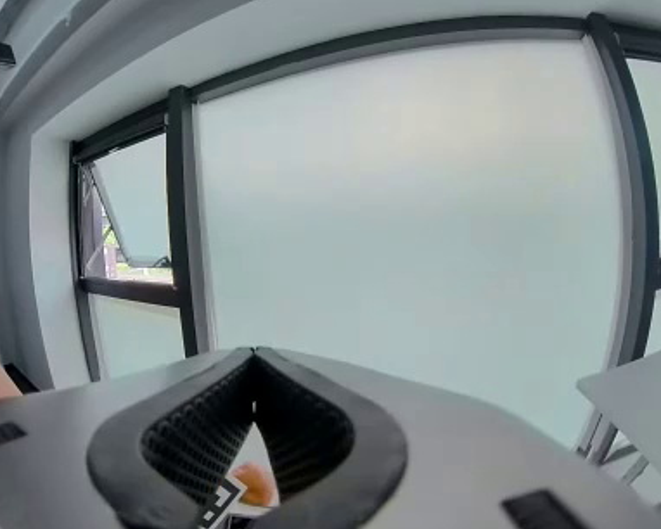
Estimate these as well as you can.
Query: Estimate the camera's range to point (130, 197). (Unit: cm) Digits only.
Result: 109.5
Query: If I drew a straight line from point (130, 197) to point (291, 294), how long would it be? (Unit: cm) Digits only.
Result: 103.2
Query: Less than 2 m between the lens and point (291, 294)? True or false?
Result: true
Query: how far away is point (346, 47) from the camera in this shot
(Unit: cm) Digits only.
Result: 68.3
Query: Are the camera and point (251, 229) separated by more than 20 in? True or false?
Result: true
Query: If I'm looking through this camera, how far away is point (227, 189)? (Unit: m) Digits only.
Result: 0.898
